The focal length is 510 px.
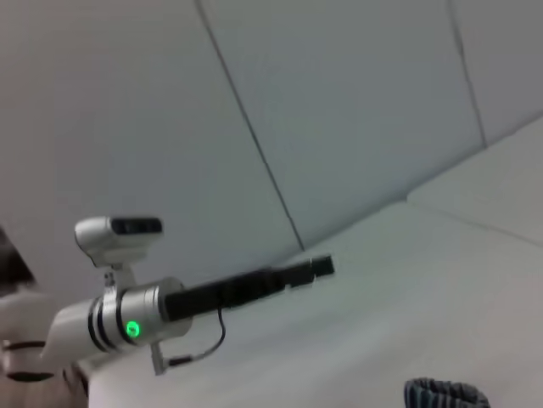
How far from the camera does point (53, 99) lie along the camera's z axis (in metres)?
0.719

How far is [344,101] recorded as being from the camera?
33.55 inches

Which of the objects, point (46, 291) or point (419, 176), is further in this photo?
point (419, 176)

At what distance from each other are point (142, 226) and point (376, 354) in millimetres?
287

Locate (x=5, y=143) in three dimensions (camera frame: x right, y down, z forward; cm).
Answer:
(-37.4, -8.5, 71.5)

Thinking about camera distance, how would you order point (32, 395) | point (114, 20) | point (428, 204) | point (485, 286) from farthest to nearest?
point (32, 395) > point (428, 204) > point (114, 20) > point (485, 286)

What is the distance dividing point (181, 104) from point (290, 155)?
194 millimetres

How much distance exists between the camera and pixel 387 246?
0.789 m

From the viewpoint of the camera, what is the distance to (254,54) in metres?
0.787

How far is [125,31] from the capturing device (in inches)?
28.50

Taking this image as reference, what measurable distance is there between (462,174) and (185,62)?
51.0cm

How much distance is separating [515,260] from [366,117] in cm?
35.9

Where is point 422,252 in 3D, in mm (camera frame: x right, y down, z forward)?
(206, 66, 727)

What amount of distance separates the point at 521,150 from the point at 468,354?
20.27 inches

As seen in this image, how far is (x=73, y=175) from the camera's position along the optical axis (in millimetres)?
754

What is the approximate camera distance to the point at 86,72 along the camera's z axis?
0.722 m

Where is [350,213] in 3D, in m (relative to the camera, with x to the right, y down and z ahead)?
(0.131, 0.015, 0.911)

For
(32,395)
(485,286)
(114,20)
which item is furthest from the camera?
(32,395)

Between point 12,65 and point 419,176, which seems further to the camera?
point 419,176

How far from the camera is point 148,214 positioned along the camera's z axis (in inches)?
31.51

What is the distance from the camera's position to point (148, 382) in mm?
725

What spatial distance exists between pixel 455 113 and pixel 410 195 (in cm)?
16.6

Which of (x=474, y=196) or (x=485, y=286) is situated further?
(x=474, y=196)
